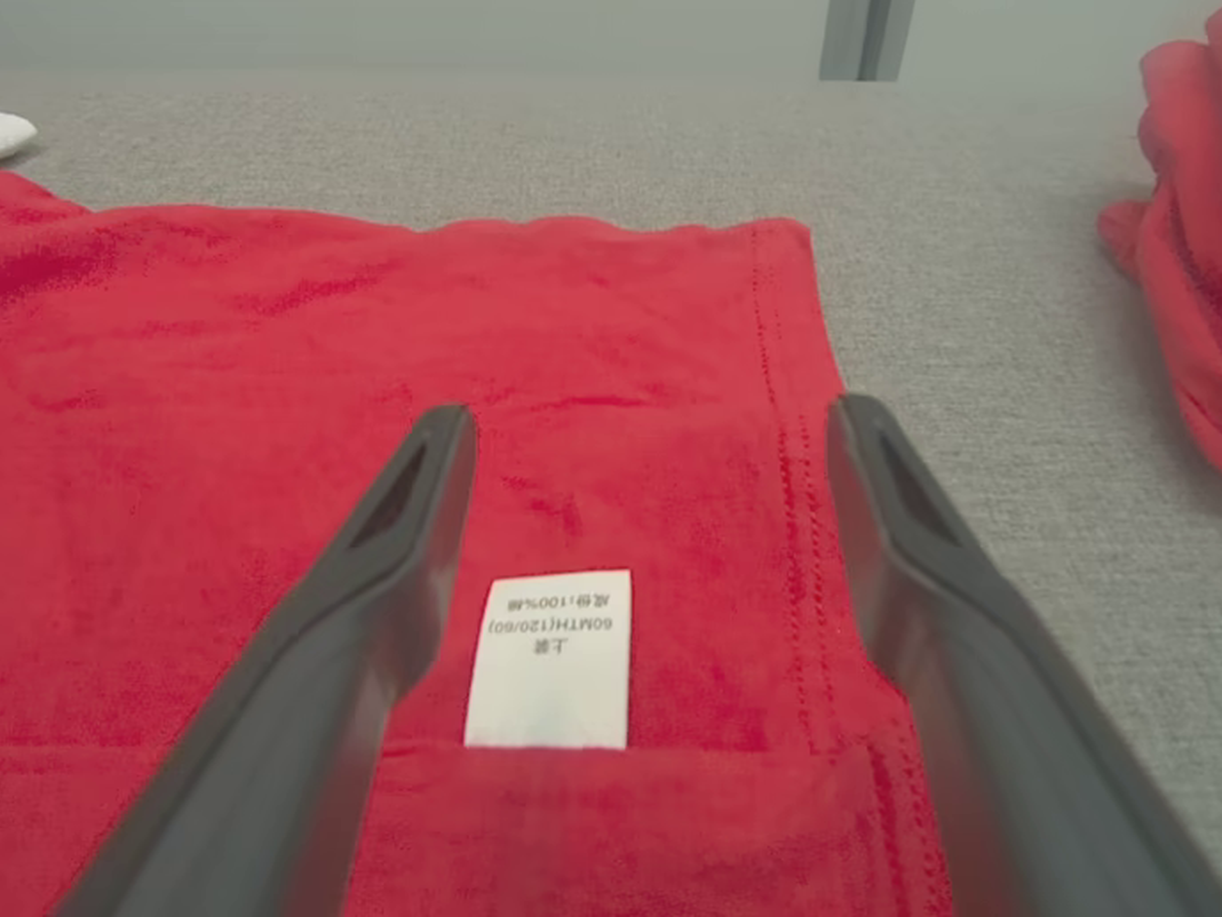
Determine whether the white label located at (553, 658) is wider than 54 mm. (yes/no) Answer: no
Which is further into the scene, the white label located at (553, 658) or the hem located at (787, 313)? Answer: hem
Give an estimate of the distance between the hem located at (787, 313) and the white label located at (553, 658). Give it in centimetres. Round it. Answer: 11
